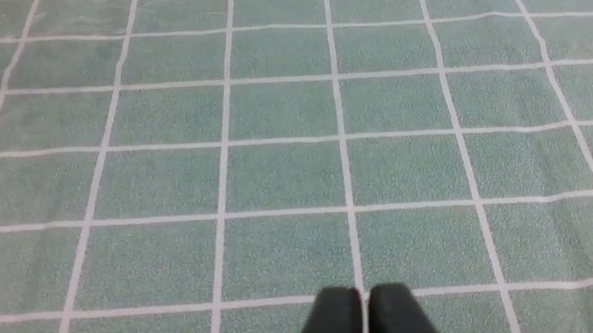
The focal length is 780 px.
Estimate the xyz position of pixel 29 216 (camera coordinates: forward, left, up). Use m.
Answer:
(0.297, 0.100, -0.018)

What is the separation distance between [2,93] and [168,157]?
9.0 cm

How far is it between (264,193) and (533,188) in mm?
104

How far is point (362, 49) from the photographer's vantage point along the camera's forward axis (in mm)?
366

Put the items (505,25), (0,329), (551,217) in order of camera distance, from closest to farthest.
(0,329) < (551,217) < (505,25)

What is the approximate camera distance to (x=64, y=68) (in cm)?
36.4

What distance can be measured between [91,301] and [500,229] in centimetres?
14.6

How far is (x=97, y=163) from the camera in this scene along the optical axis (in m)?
0.316

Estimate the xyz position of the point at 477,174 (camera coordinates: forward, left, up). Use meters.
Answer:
(0.302, -0.071, -0.003)

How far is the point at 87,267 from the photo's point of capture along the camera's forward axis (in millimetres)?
278

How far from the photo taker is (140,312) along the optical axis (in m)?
0.264

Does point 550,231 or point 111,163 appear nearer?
point 550,231

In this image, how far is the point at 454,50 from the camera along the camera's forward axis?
0.362 meters

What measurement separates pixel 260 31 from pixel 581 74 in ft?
0.500

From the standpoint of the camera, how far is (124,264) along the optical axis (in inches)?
10.96

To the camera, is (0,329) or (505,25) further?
(505,25)

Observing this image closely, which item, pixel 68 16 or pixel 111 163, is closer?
pixel 111 163

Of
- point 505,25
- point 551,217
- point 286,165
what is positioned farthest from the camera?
point 505,25

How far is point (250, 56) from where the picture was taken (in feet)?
1.195

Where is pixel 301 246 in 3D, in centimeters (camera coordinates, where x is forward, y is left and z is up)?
(28.0, -0.2, -2.9)

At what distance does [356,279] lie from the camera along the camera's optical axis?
0.268 meters

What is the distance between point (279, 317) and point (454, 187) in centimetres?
8.8

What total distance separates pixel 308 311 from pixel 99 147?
120 mm
